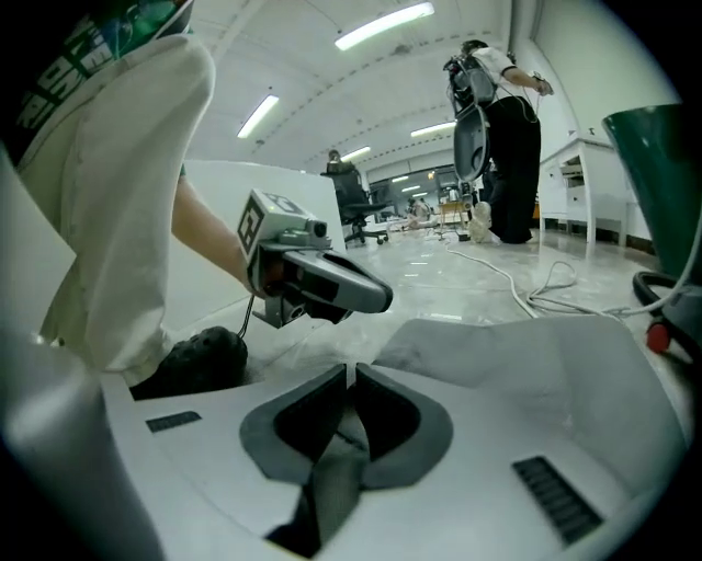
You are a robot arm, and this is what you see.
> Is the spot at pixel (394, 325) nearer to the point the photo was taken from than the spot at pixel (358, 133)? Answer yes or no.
yes
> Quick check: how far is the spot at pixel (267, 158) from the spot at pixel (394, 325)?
5.49 m
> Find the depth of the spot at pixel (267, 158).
3.66 m
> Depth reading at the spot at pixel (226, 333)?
0.21 m
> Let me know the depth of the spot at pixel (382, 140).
3.93 m
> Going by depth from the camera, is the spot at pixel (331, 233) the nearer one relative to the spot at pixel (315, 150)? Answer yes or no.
yes
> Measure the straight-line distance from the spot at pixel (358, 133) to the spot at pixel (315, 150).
1.33 m
